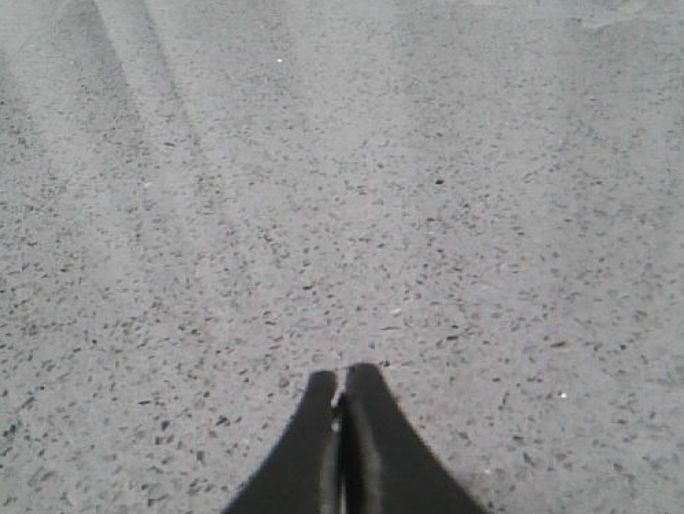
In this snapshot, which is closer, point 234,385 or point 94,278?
point 234,385

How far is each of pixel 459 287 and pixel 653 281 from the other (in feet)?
0.183

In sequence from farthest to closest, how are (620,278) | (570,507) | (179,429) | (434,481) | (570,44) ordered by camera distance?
(570,44) > (620,278) > (179,429) > (570,507) > (434,481)

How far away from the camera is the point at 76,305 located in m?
0.220

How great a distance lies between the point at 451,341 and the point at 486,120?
13.3cm

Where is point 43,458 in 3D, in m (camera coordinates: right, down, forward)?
(-0.075, 0.051, 0.174)

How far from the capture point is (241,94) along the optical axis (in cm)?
34.1

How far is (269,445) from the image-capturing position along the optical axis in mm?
169

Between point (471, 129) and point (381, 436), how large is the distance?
0.708 ft

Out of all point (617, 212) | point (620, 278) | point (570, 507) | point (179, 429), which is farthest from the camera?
point (617, 212)

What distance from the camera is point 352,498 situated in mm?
95

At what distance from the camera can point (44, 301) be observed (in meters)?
0.224

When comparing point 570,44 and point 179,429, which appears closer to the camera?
point 179,429

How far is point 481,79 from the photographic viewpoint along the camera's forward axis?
0.323 meters

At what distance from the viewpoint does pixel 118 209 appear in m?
0.264

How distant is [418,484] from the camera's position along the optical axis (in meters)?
0.078

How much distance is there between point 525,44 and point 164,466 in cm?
28.1

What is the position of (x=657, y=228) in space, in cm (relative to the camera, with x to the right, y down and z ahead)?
(10.1, -0.9, 21.9)

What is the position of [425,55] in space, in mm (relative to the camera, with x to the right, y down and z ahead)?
(44, -106, 354)

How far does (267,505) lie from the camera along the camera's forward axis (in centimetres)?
7.4

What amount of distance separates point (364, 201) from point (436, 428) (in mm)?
104

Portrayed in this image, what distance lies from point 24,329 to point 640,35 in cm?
31.2

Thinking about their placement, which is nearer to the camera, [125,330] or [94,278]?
[125,330]
